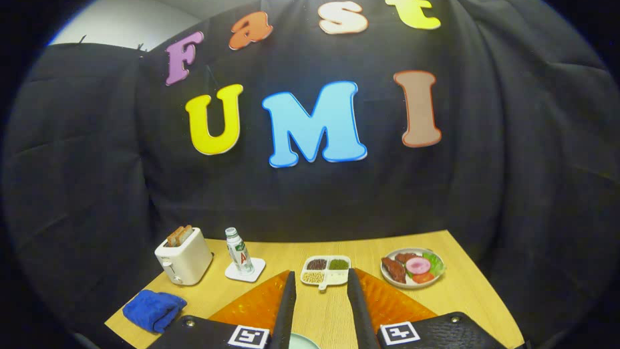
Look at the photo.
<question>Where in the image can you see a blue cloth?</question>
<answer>(153, 309)</answer>
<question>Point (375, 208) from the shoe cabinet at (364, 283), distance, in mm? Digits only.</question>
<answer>Can't see any shoe cabinet</answer>
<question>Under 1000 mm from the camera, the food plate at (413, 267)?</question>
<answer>Yep</answer>
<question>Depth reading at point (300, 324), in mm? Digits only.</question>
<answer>426</answer>
